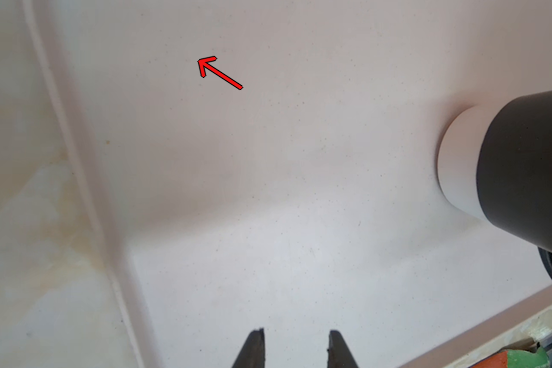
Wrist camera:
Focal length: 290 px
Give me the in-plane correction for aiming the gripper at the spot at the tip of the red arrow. Left: 4 cm; up: 7 cm
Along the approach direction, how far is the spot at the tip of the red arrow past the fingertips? Roughly 8 cm
